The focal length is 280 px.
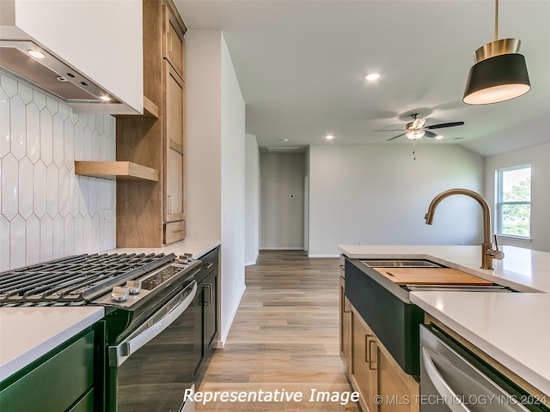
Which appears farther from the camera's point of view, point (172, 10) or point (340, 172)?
point (340, 172)

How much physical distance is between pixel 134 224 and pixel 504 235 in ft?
24.5

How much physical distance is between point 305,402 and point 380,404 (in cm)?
64

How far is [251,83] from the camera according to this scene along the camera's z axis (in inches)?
134

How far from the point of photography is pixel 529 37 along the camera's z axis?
2.45 metres

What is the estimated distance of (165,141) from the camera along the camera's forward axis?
6.63ft

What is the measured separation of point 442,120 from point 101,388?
18.6ft

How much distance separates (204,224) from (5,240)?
1.33 metres

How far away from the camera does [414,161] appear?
670cm

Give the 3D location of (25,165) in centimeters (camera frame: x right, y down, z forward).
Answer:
(-113, -19, 129)

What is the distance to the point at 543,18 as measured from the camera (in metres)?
2.20

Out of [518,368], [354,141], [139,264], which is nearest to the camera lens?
[518,368]

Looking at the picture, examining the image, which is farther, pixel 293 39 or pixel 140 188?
pixel 293 39

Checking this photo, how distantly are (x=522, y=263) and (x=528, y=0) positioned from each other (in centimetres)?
192

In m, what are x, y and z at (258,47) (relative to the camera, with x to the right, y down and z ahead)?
(-0.16, -1.48, 2.64)

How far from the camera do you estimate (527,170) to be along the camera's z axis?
18.9ft

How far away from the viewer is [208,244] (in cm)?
215

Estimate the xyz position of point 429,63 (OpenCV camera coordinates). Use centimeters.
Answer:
(158, -146, 290)

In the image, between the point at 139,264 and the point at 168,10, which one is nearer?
the point at 139,264

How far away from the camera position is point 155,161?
200 cm

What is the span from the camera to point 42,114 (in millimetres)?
1381

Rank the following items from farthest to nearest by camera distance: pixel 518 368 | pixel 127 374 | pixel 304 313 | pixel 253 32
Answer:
pixel 304 313 → pixel 253 32 → pixel 127 374 → pixel 518 368

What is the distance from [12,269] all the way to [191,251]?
0.84m
